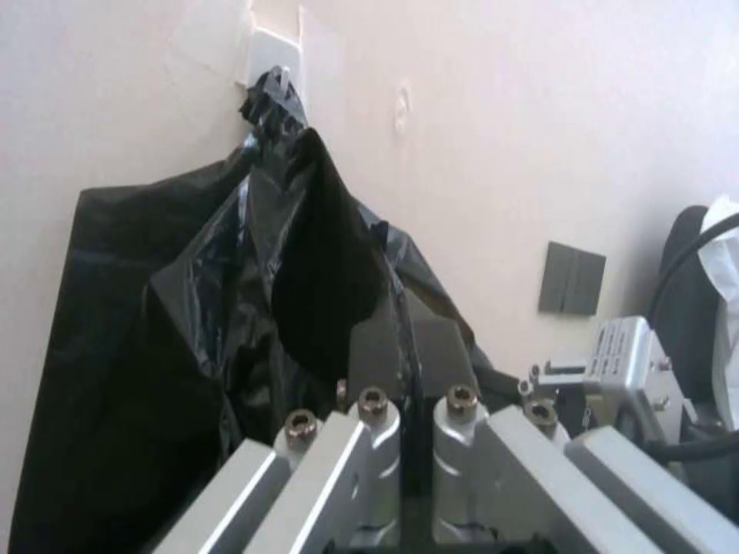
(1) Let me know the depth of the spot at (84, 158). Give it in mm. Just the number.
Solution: 300
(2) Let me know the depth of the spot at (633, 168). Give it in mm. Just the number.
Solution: 694
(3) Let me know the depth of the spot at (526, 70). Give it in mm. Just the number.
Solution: 519
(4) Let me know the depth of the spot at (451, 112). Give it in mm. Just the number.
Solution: 467
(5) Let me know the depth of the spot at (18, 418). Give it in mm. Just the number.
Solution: 306
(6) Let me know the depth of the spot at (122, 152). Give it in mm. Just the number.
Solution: 311
